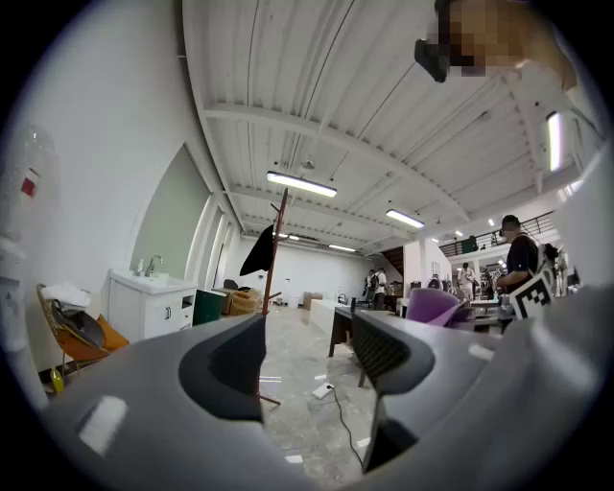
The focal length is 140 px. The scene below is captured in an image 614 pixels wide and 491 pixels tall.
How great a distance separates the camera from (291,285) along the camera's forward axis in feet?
16.105

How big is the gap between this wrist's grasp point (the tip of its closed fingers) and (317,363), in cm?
205.9

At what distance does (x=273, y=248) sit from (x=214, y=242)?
10.868 feet

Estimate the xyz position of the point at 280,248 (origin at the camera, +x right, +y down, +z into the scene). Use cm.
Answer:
(-104.9, 17.5, 507.2)

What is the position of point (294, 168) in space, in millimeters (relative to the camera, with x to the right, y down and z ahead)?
(-277, -1311, 2321)

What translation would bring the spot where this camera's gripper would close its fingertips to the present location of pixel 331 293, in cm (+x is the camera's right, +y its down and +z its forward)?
(77.8, 179.0, 500.6)

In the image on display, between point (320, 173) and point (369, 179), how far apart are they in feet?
2.869

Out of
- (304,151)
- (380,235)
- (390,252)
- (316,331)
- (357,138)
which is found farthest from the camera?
(390,252)

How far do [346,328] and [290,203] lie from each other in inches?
105.22

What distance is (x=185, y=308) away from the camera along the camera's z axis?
1.305m

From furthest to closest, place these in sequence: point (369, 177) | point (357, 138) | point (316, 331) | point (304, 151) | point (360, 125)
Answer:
1. point (316, 331)
2. point (369, 177)
3. point (304, 151)
4. point (357, 138)
5. point (360, 125)

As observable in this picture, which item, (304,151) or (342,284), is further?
(342,284)

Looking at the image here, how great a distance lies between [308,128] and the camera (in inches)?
54.37

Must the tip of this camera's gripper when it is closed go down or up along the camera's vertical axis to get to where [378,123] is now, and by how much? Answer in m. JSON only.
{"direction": "up", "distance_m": 1.504}

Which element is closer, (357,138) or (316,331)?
(357,138)

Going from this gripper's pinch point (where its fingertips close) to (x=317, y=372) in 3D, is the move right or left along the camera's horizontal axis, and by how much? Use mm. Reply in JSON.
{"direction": "right", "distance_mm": 72}

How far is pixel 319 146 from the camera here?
1.808 meters

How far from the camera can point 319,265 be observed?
520.7cm

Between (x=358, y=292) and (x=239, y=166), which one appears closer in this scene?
(x=239, y=166)

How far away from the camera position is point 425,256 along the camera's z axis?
3.705 meters

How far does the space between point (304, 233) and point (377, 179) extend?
3021 millimetres

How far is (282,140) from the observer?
177.8 centimetres

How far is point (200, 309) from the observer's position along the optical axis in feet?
6.322

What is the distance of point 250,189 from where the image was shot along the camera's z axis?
9.842 feet

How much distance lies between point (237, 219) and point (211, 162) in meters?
2.515

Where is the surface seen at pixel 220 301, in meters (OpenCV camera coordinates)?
(-1.583, 1.019, 2.206)

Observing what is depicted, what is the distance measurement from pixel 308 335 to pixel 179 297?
7.584ft
